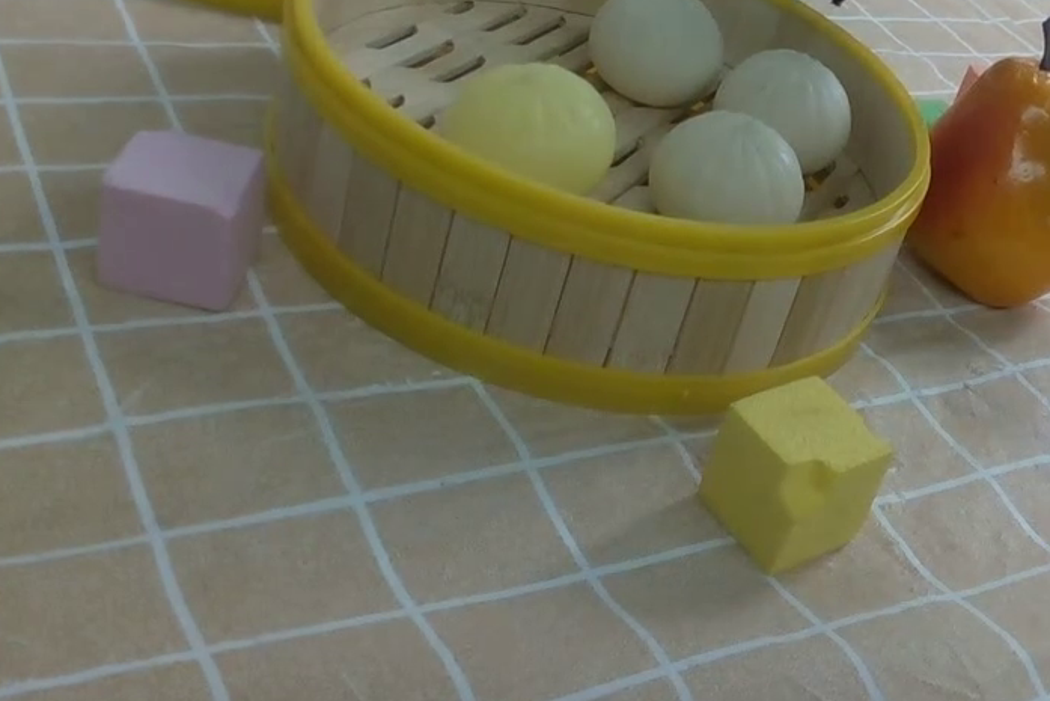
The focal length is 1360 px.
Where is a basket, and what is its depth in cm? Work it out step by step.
Location: (619, 309)
Edge pixels: (288, 69), (893, 264)
Span in pixels = sqrt((893 - 288)**2 + (264 - 69)**2) = 636 px
True span ~ 19.5 cm
Depth = focal length * true span / span in pixels = 1360 * 19.5 / 636 = 41.7 cm
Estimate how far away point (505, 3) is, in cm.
54.8
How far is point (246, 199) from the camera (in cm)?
37.8
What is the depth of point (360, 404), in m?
0.373
